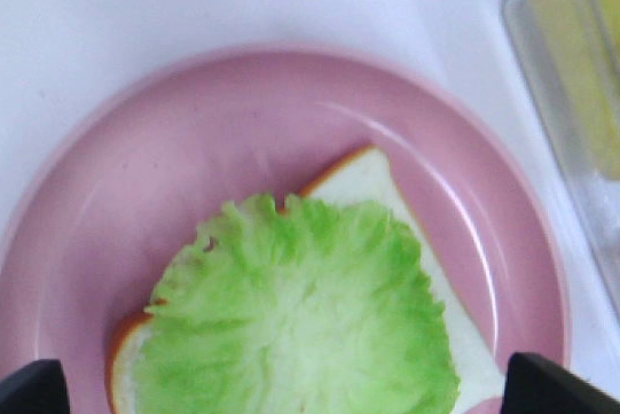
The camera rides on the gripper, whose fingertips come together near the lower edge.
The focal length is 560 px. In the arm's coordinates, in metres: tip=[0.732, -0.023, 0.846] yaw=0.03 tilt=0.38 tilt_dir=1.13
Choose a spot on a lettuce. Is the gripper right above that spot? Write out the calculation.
Lettuce: pixel (296, 381)
Spot straight below the gripper: (240, 333)
Gap right in the picture ≈ 0.020 m
Gap up in the picture ≈ -0.018 m
Picture right, in the arm's axes = (cos(yaw), sin(yaw)) = (cos(0.03), sin(0.03)) = (1.000, 0.030)
Picture up, in the arm's axes = (-sin(yaw), cos(yaw)) = (-0.030, 1.000)
Move = gap right × picture right + gap up × picture up = 0.020 × (1.000, 0.030) + (-0.018) × (-0.030, 1.000) = (0.021, -0.017) m
New position = tip + move = (0.732, -0.023) + (0.021, -0.017) = (0.753, -0.040) m
Distance to move = √(0.021² + (-0.017)²) = 0.027 m
Lined up (within 0.02 m)? 0.027 ≥ 0.02, so no
